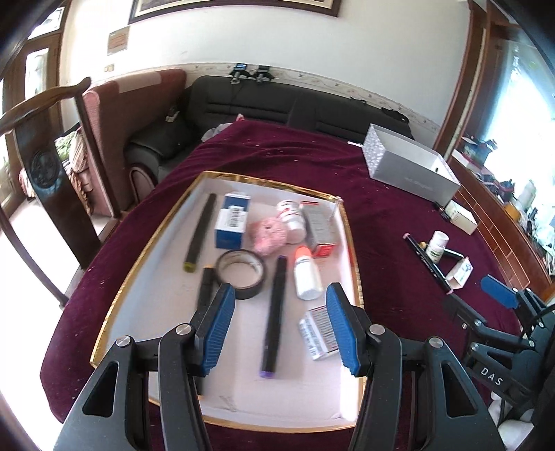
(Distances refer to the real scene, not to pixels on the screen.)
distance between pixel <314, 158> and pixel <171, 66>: 1753 mm
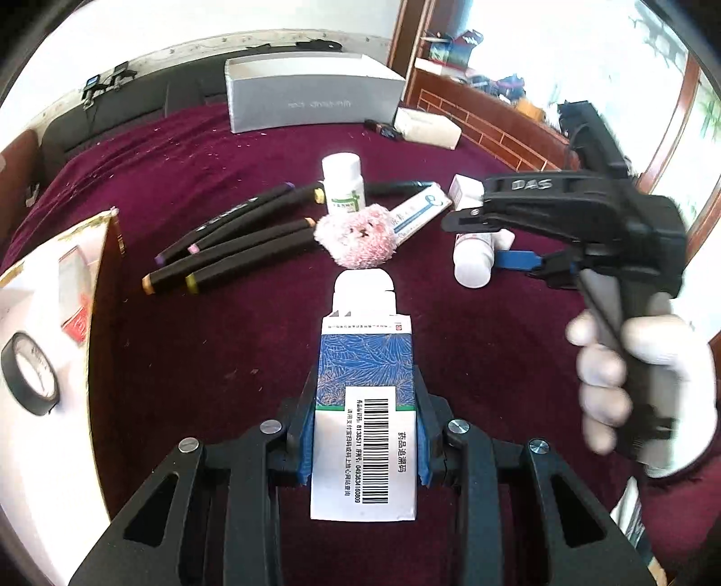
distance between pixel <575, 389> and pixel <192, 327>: 299 mm
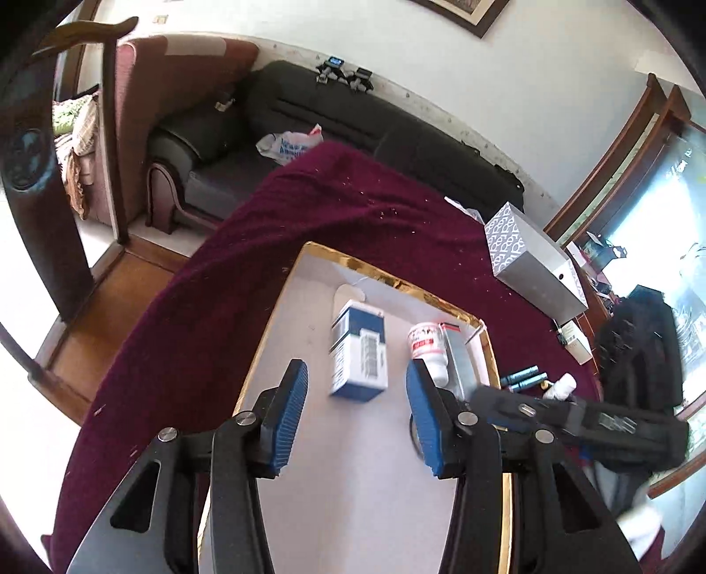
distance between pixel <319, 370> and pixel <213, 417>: 91 mm
